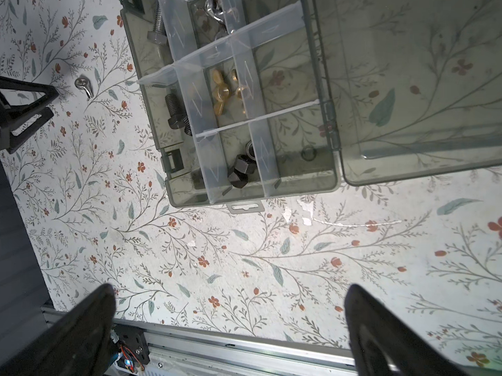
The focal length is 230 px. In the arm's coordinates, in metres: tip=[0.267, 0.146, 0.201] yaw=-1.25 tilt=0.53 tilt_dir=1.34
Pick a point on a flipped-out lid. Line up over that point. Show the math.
Flipped-out lid: at (447, 43)
Going straight down, the gripper lands at: (297, 191)
Offset right in the picture ≈ 0.107 m
Offset up in the picture ≈ 0.122 m
Picture right, in the arm's axes = (cos(yaw), sin(yaw)) = (cos(-1.25), sin(-1.25)) = (0.315, -0.949)
Picture up, in the arm's axes = (-sin(yaw), cos(yaw)) = (0.949, 0.315)
Move = offset right × picture right + offset up × picture up = 0.107 × (0.315, -0.949) + 0.122 × (0.949, 0.315) = (0.149, -0.063) m
Target = tip + move = (0.267, 0.146) + (0.149, -0.063) = (0.416, 0.083) m
Length of the move = √(0.149² + (-0.063)²) = 0.162 m
Lined up already (within 0.02 m)? 0.162 ≥ 0.02, so no
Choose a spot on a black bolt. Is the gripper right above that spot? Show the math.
Black bolt: at (177, 122)
Going straight down, the gripper lands at: (297, 191)
Offset right in the picture ≈ -0.154 m
Offset up in the picture ≈ 0.060 m
Picture right, in the arm's axes = (cos(yaw), sin(yaw)) = (cos(-1.25), sin(-1.25)) = (0.315, -0.949)
Picture up, in the arm's axes = (-sin(yaw), cos(yaw)) = (0.949, 0.315)
Move = offset right × picture right + offset up × picture up = -0.154 × (0.315, -0.949) + 0.060 × (0.949, 0.315) = (0.008, 0.165) m
Target = tip + move = (0.267, 0.146) + (0.008, 0.165) = (0.275, 0.311) m
Length of the move = √(0.008² + 0.165²) = 0.165 m
Lined up (within 0.02 m)? 0.165 ≥ 0.02, so no
